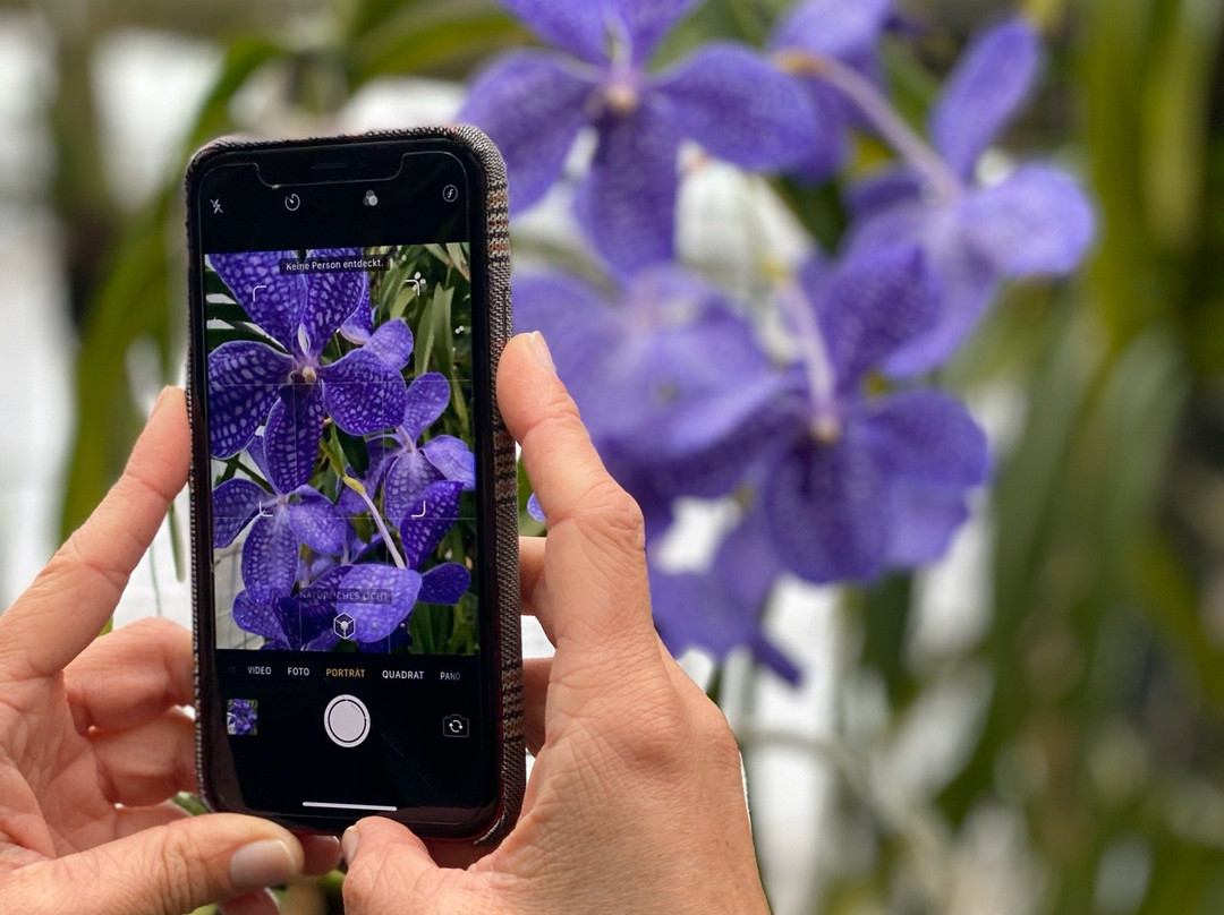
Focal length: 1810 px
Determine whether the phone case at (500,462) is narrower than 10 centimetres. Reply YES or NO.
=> YES
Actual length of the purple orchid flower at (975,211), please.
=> Maybe 9.2 centimetres.
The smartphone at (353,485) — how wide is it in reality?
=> It's about 6.6 centimetres across.
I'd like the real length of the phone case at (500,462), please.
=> It's about 14.5 centimetres long.
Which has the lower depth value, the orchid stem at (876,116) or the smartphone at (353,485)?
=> Should be the smartphone.
